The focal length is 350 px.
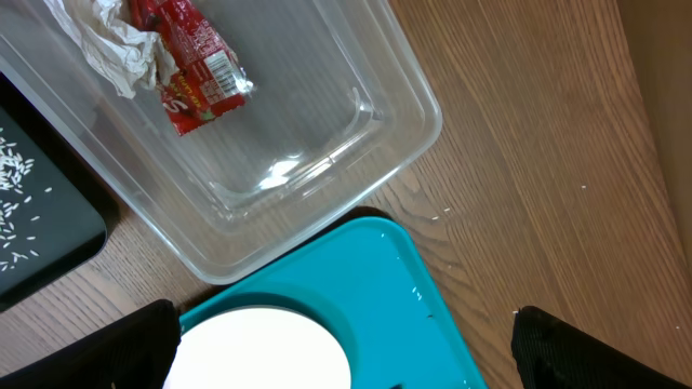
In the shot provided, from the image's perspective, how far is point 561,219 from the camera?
390mm

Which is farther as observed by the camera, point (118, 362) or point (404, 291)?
point (404, 291)

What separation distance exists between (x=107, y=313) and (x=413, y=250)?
29.1 centimetres

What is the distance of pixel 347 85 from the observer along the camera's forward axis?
1.007 feet

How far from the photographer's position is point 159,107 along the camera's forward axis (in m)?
0.280

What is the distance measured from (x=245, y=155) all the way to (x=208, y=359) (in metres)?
0.198

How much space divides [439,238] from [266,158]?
0.192 metres

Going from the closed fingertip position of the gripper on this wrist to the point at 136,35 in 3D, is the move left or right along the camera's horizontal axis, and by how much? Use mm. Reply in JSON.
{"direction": "left", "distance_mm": 134}

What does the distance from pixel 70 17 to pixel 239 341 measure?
0.938 ft

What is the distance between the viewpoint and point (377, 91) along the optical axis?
311mm

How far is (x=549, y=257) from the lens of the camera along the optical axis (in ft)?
1.314

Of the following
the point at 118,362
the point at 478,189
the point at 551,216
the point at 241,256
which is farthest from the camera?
the point at 551,216

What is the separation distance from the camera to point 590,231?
1.322ft

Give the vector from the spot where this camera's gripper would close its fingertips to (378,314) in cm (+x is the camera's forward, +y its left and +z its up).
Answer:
(27.6, -3.4, -9.2)

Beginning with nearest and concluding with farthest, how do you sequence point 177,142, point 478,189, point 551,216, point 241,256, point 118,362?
point 118,362 < point 177,142 < point 241,256 < point 478,189 < point 551,216

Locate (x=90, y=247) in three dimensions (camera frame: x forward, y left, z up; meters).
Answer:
(0.294, 0.218, -0.044)

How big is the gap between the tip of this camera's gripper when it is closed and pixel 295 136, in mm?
234

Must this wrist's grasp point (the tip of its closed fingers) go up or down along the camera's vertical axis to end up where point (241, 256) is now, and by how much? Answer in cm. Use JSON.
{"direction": "down", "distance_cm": 2.3}

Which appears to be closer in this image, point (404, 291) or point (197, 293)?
point (197, 293)

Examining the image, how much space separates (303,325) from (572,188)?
32.3 cm

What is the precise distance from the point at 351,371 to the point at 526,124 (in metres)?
0.318

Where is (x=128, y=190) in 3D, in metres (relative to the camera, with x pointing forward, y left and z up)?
(0.216, 0.136, 0.003)

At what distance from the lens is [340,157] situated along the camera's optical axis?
321mm

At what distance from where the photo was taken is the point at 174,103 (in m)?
0.258

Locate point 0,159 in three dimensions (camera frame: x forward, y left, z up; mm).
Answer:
(266, 266, 28)

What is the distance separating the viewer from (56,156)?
275mm
